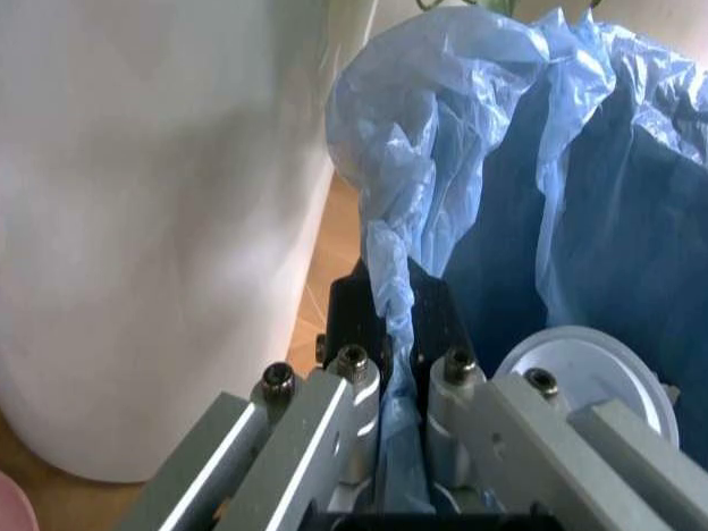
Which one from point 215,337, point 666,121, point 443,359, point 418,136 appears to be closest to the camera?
point 443,359

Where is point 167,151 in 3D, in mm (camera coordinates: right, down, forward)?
(-108, -49, 212)

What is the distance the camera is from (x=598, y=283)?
0.684 feet

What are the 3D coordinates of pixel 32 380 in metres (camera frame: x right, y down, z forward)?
(-0.264, 0.071, 0.300)

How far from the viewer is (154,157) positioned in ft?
0.693

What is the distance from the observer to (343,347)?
102mm

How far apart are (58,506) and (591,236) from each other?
482mm

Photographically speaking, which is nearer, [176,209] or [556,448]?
[556,448]

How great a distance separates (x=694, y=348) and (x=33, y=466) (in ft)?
1.777

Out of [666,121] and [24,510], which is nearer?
[666,121]

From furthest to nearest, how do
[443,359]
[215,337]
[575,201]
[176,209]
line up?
[215,337] → [176,209] → [575,201] → [443,359]

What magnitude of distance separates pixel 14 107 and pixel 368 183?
0.621 feet

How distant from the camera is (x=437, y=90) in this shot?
124 mm

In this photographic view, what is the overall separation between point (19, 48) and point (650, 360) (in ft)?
1.135

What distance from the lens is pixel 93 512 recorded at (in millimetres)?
359

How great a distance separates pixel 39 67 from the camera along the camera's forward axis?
17.4 centimetres

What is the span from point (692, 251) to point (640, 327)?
4.2 cm

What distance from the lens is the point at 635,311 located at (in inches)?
8.07

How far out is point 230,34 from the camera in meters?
0.194

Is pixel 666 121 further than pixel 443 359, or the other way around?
pixel 666 121

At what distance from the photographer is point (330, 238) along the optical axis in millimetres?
721

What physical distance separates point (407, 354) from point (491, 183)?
0.358ft

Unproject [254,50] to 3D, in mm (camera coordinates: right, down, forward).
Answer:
(-55, -90, 206)
